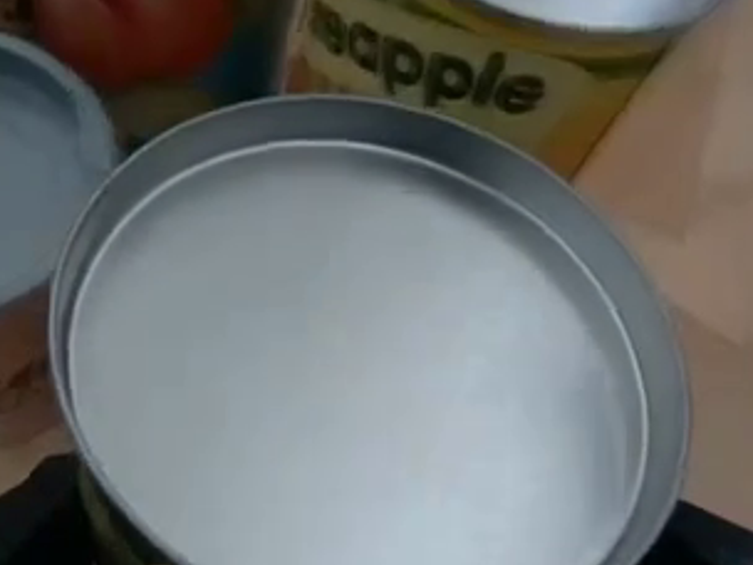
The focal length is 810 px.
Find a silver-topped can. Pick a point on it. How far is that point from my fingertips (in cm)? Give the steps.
Where the fingertips would meet: pixel (347, 508), depth ≈ 11.0 cm
Silver-topped can: pixel (370, 372), depth ≈ 8.6 cm
Ahead = object depth − fingertip depth = 8.6 − 11.0 = -2.4 cm
Right of the fingertips ≈ 0.0 cm
Down from the fingertips ≈ -1.9 cm
Straight-line distance = √(ahead² + right² + down²) = √((-2.4)² + 0.0² + (-1.9)²) = 3.1 cm
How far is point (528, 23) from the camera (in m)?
0.115
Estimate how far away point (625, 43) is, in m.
0.118
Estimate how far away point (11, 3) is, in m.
0.198
